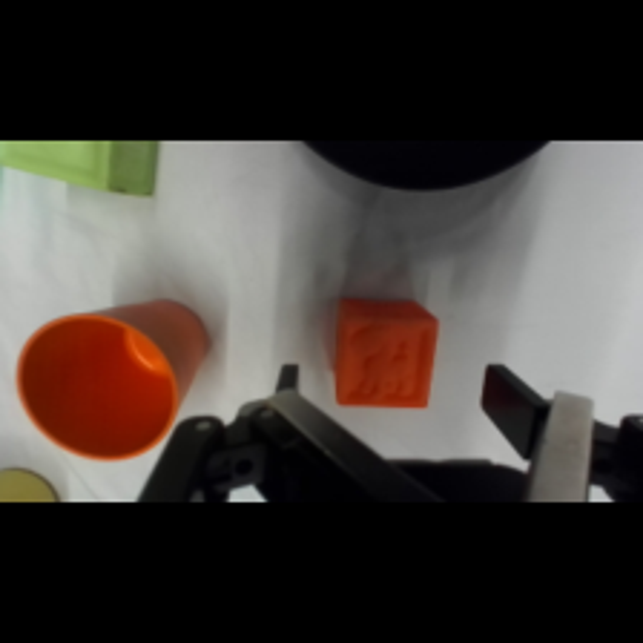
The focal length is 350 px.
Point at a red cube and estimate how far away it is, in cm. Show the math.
Location: (386, 351)
Opposite edges: (334, 353), (434, 353)
Size in the image = 434 - 334 = 100 px
True size ≈ 5.5 cm
Depth = focal length · true size / size in the image = 350 · 5.5 / 100 = 19.2 cm
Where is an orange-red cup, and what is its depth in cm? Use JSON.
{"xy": [104, 380], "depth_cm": 21.8}
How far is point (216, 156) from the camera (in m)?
0.214
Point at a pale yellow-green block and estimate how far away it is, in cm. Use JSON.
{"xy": [119, 165], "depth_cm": 17.8}
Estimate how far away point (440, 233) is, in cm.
22.6
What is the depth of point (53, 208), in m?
0.221
